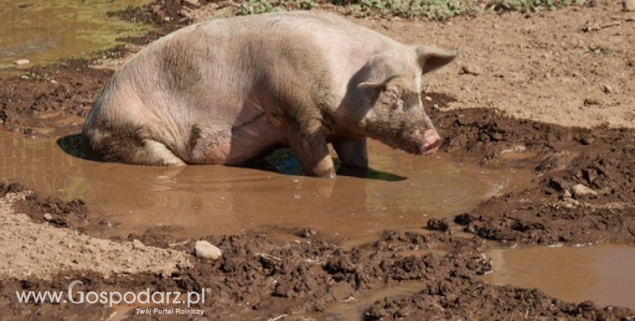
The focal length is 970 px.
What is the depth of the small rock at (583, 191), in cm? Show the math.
Opposite edges: (570, 190), (595, 190)
Physical span ≈ 20.4 cm
Span in pixels = 595 − 570 = 25 px
Distance from the camera = focal length × physical span ÷ span in pixels = 970 × 20.4 ÷ 25 = 791.5 cm
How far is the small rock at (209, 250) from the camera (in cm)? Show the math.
Opposite edges: (193, 246), (222, 253)
Physical span ≈ 19.1 cm
Span in pixels = √((222 − 193)² + (253 − 246)²) = 30 px
Distance from the camera = focal length × physical span ÷ span in pixels = 970 × 19.1 ÷ 30 = 617.6 cm
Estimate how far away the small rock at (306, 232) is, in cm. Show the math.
Opposite edges: (294, 232), (317, 232)
Physical span ≈ 16.3 cm
Span in pixels = 317 − 294 = 23 px
Distance from the camera = focal length × physical span ÷ span in pixels = 970 × 16.3 ÷ 23 = 687.4 cm
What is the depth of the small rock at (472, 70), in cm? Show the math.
Opposite edges: (461, 68), (483, 71)
Physical span ≈ 26.1 cm
Span in pixels = √((483 − 461)² + (71 − 68)²) = 22 px
Distance from the camera = focal length × physical span ÷ span in pixels = 970 × 26.1 ÷ 22 = 1150.8 cm
